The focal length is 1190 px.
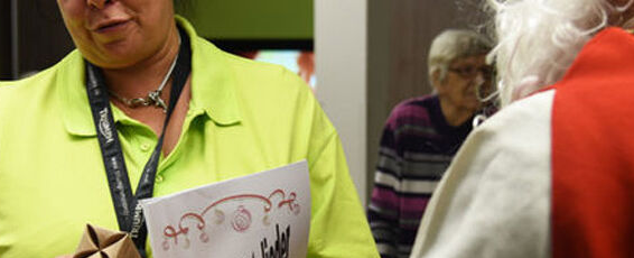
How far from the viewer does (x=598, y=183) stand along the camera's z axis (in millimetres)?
809

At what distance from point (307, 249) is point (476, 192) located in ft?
2.23

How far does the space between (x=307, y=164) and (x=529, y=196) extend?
686 millimetres

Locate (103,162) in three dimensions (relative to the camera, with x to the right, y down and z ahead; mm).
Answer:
(-267, 41, 1490)

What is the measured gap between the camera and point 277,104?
62.6 inches

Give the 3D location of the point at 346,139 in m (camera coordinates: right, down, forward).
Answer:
(0.13, 0.05, 5.10)

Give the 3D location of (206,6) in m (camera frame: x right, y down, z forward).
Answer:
(-0.98, -1.09, 10.58)

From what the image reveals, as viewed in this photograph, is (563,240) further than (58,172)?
No

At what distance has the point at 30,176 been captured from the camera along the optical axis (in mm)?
1467

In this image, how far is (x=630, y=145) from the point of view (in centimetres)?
82

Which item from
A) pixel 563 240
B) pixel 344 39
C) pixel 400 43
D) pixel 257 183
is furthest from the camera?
pixel 400 43

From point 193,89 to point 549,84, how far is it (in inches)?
25.6

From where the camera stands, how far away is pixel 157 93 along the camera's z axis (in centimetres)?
158

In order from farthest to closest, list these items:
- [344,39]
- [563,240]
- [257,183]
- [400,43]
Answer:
[400,43] > [344,39] > [257,183] > [563,240]

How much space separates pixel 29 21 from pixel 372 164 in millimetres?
6468

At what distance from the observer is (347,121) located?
5.08 metres

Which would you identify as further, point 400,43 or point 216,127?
point 400,43

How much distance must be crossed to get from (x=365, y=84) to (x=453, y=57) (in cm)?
112

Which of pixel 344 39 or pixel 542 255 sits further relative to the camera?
pixel 344 39

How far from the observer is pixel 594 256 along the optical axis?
795 millimetres

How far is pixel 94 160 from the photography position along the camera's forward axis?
149cm

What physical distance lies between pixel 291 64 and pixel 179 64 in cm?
865

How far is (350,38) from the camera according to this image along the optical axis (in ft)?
16.6
